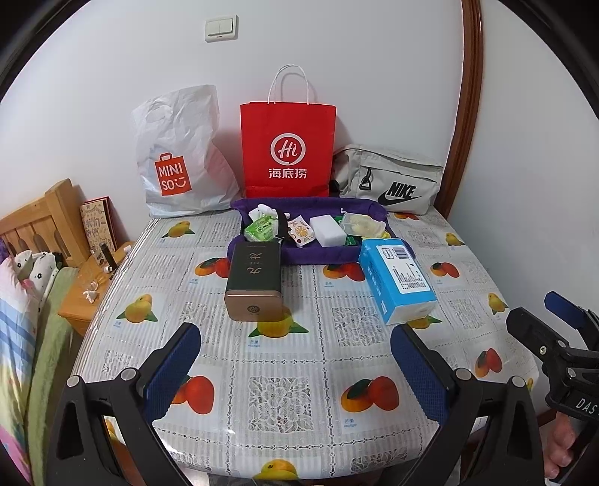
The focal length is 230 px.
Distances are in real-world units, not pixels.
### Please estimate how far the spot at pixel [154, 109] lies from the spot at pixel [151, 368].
Around 0.524 m.

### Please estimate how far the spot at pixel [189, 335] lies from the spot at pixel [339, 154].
Around 0.629 m.

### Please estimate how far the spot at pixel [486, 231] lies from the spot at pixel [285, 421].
Around 0.790 m.

